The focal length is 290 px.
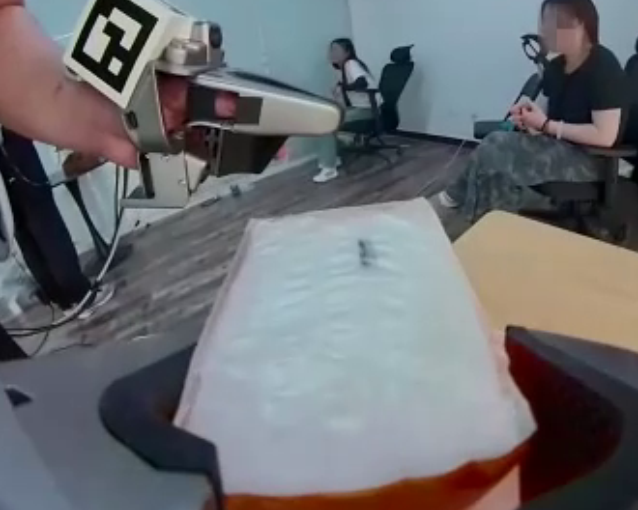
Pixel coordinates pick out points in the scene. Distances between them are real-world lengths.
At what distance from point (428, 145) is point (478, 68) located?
97.2 centimetres

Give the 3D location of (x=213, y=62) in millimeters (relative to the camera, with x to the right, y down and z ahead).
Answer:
(-85, -138, 188)

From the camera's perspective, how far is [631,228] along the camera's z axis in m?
1.09

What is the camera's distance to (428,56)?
2260 millimetres

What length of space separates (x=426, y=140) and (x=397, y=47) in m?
1.08

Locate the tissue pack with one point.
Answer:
[356,333]

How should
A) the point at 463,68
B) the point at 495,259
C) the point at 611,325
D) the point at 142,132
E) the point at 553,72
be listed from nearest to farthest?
1. the point at 142,132
2. the point at 611,325
3. the point at 495,259
4. the point at 553,72
5. the point at 463,68

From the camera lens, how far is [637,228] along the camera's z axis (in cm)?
107.2

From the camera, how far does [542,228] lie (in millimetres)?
318

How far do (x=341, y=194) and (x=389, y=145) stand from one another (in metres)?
0.93

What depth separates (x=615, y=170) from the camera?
70.1 centimetres

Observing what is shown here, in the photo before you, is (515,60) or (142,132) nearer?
(142,132)

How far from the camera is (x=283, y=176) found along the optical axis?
286.4cm

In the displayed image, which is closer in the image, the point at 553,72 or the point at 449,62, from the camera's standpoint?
the point at 553,72

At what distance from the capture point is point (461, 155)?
2.38m

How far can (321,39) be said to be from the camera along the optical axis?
258.6 centimetres

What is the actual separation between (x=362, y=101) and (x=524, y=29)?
1503 mm

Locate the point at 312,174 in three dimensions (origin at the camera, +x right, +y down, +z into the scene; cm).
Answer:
(-7.9, -75.7, 272.9)
